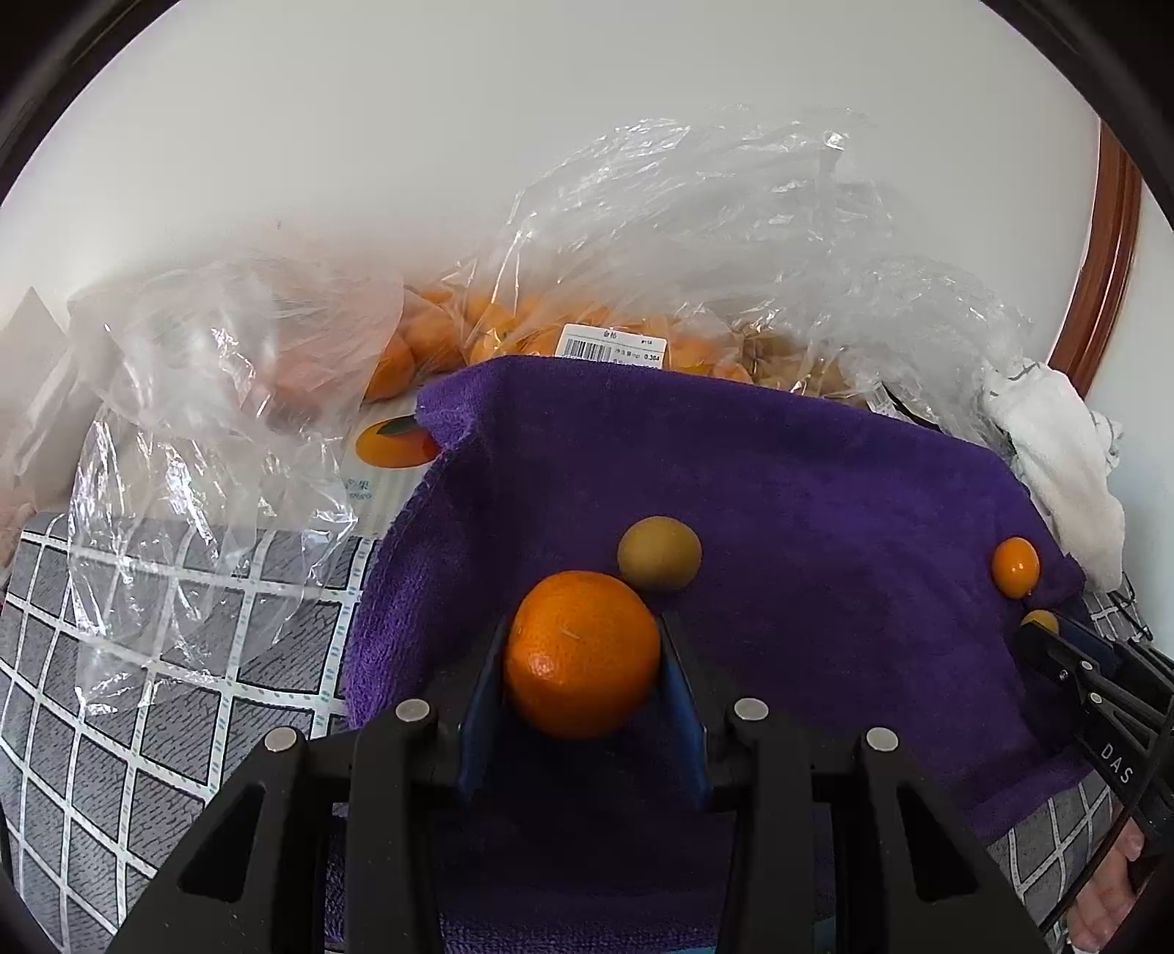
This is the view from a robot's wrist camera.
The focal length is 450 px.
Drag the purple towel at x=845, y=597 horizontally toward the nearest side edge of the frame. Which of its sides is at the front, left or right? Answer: right
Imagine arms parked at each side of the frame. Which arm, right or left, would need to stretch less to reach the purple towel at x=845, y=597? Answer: right
